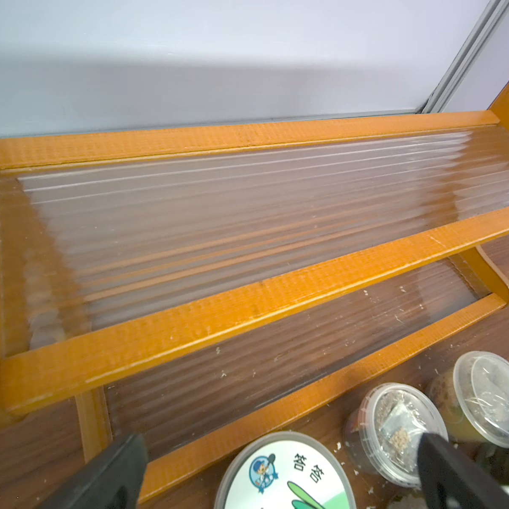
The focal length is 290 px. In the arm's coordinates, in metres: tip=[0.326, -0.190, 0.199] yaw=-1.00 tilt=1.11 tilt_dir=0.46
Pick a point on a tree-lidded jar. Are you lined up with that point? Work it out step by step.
Tree-lidded jar: at (284, 481)
Spot straight below the gripper: (240, 457)
Error right in the image ≈ 0.026 m
Error up in the image ≈ -0.011 m
Image right, in the arm's axes = (cos(yaw), sin(yaw)) = (cos(-1.00), sin(-1.00)) = (0.540, -0.841)
Image up, in the arm's axes = (-sin(yaw), cos(yaw)) = (0.841, 0.540)
Move = error right × image right + error up × image up = 0.026 × (0.540, -0.841) + (-0.011) × (0.841, 0.540) = (0.005, -0.028) m
Target = tip + move = (0.326, -0.190) + (0.005, -0.028) = (0.331, -0.218) m
Length of the move = √(0.005² + (-0.028)²) = 0.028 m
Lined up (within 0.02 m)? 0.028 ≥ 0.02, so no
